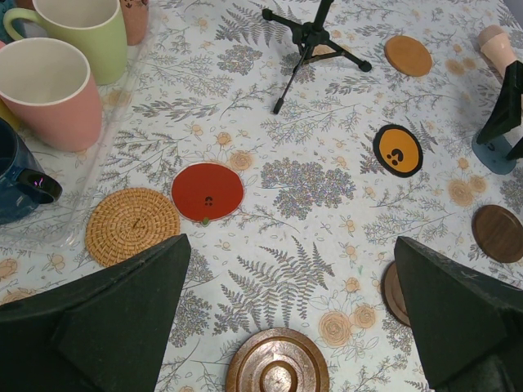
> Is the strip of image to the left of the cork coaster at pixel (134, 220) narrower than the strip to its right?
Yes.
> Suppose I mirror this picture across its horizontal axis. Would the cork coaster at pixel (134, 220) then appear on the left or right?
Left.
